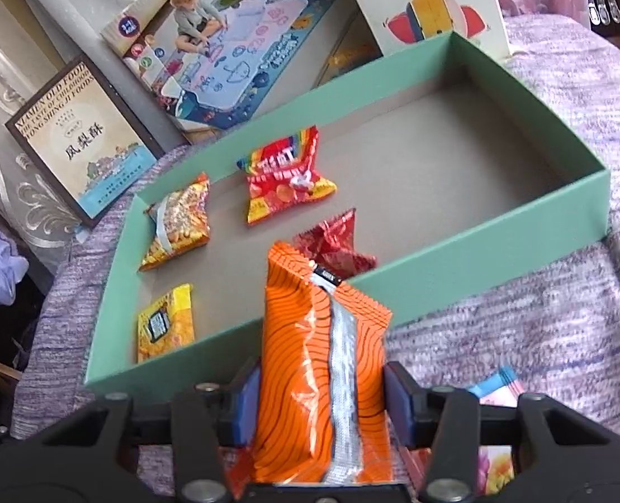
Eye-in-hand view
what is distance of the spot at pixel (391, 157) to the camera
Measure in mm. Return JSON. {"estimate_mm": 344}
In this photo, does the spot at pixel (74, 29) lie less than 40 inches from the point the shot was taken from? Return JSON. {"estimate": true}
